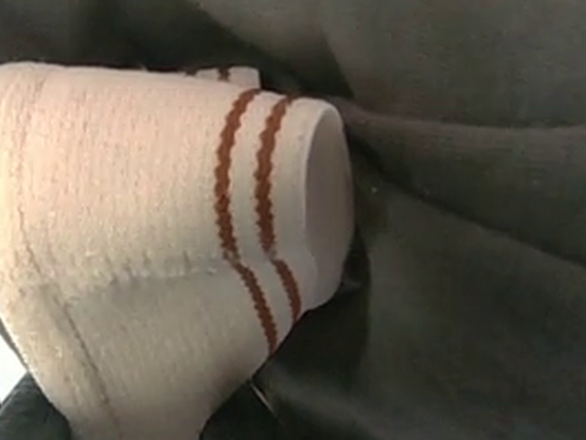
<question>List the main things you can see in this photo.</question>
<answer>Cream ribbed fabric item, dark cloth</answer>
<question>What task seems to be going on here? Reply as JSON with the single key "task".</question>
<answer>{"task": "handling fabric items, possibly laundry"}</answer>
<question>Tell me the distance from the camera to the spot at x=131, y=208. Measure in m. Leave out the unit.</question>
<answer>0.086</answer>
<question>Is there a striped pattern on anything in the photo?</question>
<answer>Yes, there are stripes near the open end of the pale item.</answer>
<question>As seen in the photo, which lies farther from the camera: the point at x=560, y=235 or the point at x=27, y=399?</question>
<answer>point at x=27, y=399</answer>
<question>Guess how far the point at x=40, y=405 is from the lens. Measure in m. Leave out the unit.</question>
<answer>0.110</answer>
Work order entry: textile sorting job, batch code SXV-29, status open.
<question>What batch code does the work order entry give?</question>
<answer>SXV-29</answer>
